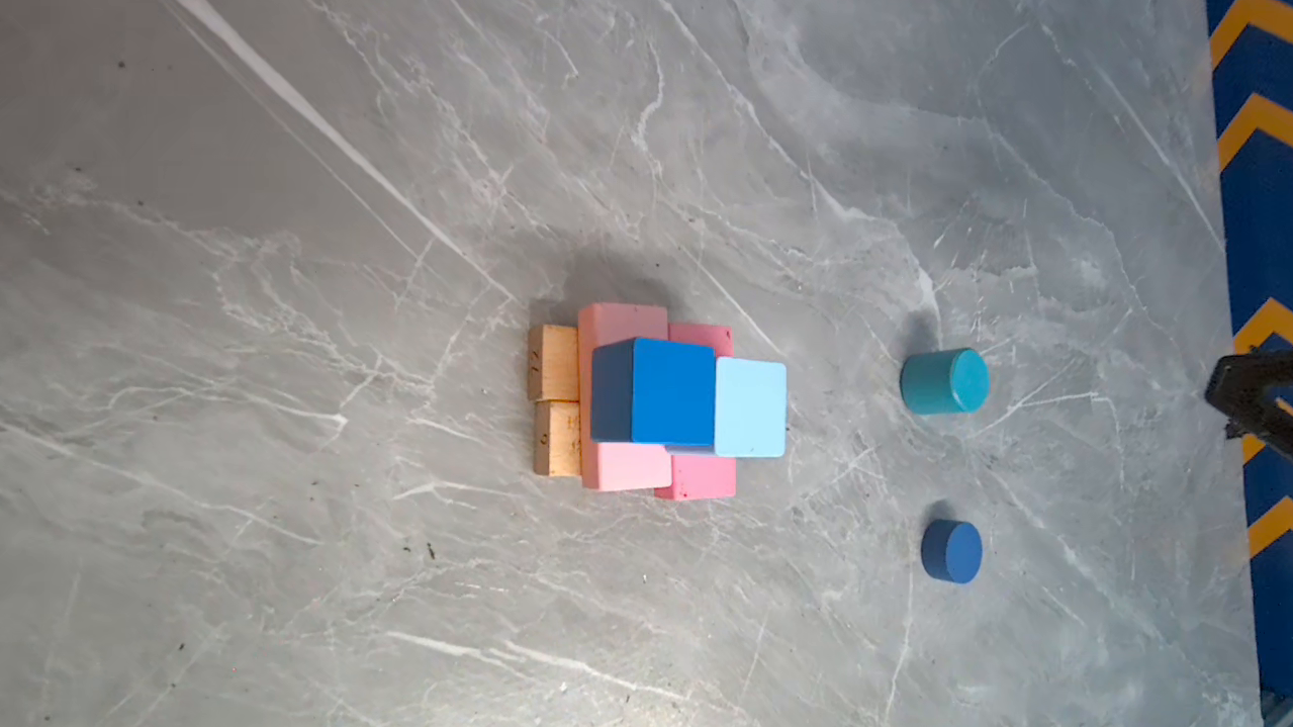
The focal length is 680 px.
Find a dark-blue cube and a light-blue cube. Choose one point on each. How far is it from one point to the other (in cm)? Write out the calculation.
Dark-blue cube: at (656, 389), depth ≈ 20.5 cm
Light-blue cube: at (749, 404), depth ≈ 22.3 cm
Difference across the image ≈ 3.1 cm
Depth difference = 22.3 - 20.5 = 1.8 cm
Distance = sqrt(difference across the image^2 + depth difference^2) = sqrt(3.1^2 + 1.8^2) = 3.6 cm
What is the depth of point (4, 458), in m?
0.176
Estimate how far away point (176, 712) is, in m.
0.194
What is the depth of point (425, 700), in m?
0.229
